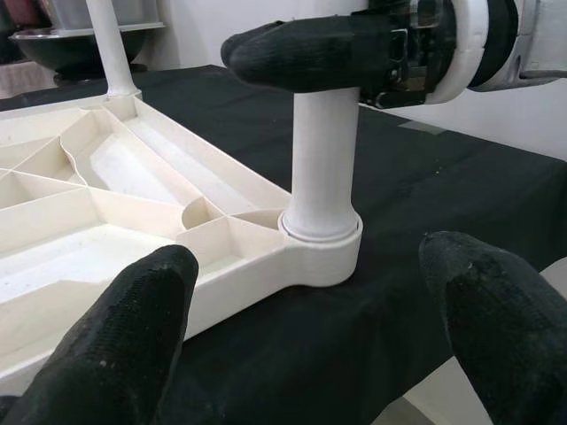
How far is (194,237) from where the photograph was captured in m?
0.25

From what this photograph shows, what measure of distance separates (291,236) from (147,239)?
0.413 feet

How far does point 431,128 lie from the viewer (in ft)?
1.71

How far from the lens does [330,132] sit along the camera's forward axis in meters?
0.20

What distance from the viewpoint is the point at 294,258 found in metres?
0.23

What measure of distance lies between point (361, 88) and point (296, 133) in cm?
4.5

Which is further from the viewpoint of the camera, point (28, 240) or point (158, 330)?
point (28, 240)

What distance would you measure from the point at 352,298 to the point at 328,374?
5.3cm

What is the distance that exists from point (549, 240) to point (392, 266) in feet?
0.71

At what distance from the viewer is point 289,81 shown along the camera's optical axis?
0.508 ft

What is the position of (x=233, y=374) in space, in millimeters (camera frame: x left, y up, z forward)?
(28, -90, 201)

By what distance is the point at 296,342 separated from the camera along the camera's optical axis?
8.55 inches

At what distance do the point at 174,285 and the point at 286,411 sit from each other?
14.4 centimetres

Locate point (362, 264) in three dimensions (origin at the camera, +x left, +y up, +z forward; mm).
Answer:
(-59, -39, 271)

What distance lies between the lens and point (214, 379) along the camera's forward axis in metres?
0.20

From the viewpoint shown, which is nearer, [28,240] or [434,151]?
[28,240]

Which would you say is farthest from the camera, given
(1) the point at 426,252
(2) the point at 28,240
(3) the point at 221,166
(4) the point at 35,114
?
(4) the point at 35,114

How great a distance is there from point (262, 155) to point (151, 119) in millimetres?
198

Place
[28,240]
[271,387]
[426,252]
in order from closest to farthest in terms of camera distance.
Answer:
[426,252] → [271,387] → [28,240]

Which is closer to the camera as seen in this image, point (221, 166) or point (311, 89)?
point (311, 89)

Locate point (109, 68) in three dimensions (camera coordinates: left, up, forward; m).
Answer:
(0.282, 0.233, 0.582)

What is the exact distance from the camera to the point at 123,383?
0.06 m

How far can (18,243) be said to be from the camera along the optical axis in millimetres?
284
